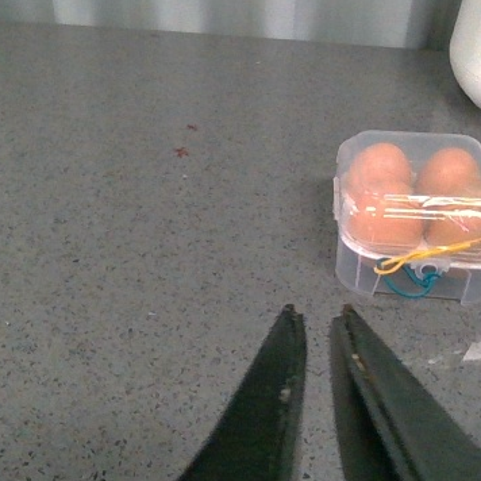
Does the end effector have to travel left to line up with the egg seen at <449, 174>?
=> No.
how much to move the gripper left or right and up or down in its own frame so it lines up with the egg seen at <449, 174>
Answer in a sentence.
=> It's 4.1 inches right and 2.9 inches down.
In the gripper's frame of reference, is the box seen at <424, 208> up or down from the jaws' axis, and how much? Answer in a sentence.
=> Go 3.0 inches down.
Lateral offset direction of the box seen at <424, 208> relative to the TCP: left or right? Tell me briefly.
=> My answer: right.
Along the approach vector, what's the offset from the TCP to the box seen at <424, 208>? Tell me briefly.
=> 7.0 inches.
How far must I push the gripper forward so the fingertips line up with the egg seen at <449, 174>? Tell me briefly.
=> 8.5 inches or so.
